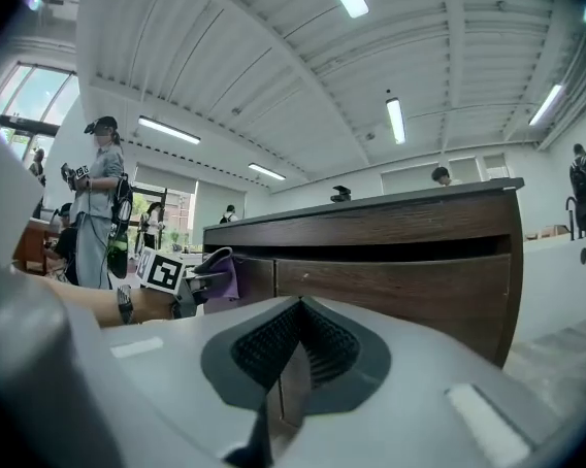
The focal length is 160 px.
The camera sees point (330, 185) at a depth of 4.54 m.
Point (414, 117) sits 1.97 m from the camera.
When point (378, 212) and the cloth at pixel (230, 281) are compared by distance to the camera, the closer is point (378, 212).
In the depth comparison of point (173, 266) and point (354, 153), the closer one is point (173, 266).
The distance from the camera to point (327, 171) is 4.46 m.
